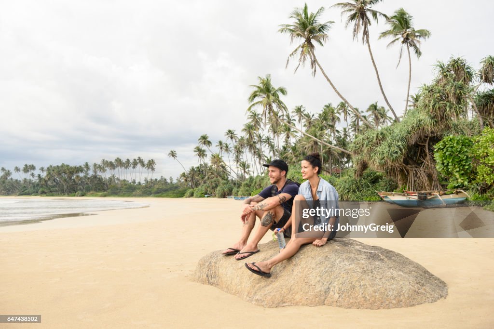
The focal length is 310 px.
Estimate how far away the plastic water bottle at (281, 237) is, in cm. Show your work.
Opposite edges: (278, 228), (283, 248)
True size ~ 24.8 cm
Size in pixels = sqrt((283 - 278)**2 + (248 - 228)**2) = 21 px
Depth = focal length * true size / size in pixels = 310 * 24.8 / 21 = 366.1 cm
